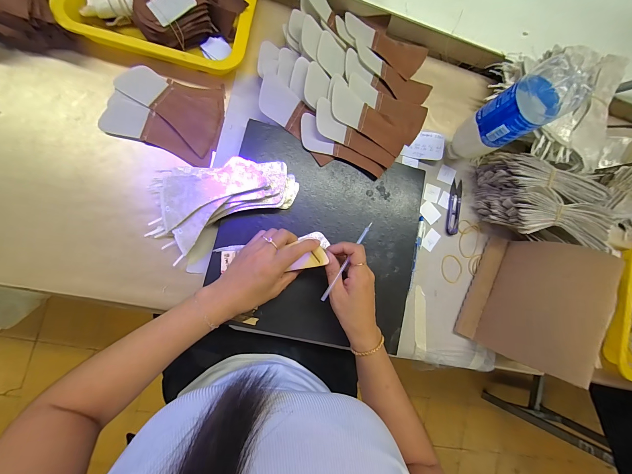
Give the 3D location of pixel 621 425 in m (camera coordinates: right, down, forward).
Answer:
(0.822, 0.508, 0.721)

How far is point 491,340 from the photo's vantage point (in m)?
0.440

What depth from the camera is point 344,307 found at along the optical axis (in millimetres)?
342

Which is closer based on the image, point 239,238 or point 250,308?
point 250,308

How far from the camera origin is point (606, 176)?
20.27 inches

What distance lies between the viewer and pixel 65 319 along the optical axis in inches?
40.86

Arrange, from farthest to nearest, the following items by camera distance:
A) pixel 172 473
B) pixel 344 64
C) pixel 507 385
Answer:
pixel 507 385, pixel 344 64, pixel 172 473

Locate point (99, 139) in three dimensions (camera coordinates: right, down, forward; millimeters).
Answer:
(-316, -142, 392)

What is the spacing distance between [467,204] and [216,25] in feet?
1.652

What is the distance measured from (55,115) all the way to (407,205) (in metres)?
0.545

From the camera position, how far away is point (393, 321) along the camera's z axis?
421 millimetres

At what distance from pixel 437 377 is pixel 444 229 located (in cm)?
106.6

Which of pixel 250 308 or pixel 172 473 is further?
pixel 250 308

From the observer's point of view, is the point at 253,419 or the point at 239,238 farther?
the point at 239,238

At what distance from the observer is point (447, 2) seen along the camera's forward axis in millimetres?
468

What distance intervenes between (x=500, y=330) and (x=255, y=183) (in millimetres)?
450

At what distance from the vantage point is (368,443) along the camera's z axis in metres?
0.235

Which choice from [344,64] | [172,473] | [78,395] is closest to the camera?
[172,473]

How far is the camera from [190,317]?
321 mm

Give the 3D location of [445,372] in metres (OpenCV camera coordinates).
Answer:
(0.601, 0.627, 1.242)

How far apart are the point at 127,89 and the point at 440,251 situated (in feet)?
1.815

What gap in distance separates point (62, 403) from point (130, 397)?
6.1cm

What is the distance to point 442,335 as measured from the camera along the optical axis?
455mm
